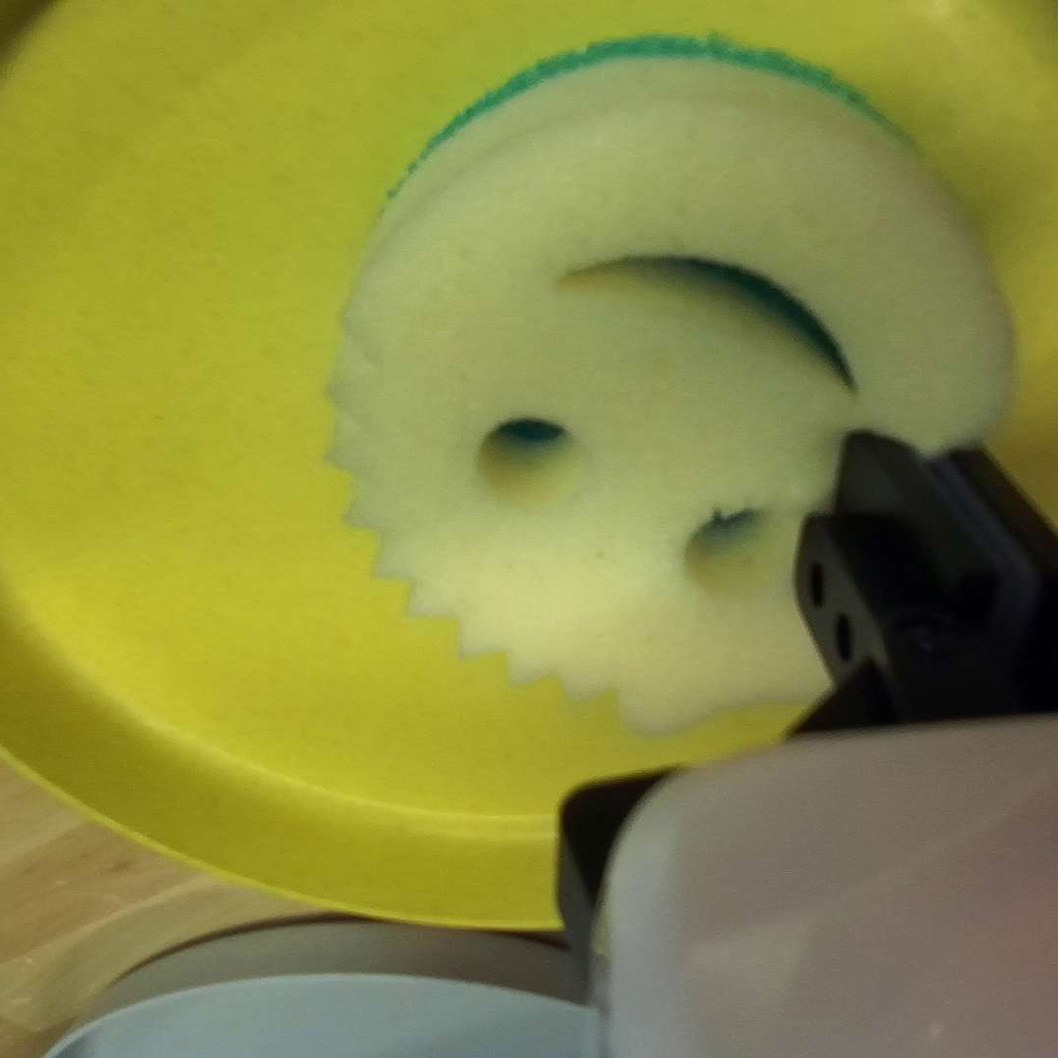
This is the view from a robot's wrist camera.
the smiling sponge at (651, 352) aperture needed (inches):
3.0
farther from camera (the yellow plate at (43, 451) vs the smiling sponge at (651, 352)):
yellow plate
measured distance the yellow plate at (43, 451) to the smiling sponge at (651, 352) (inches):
4.8
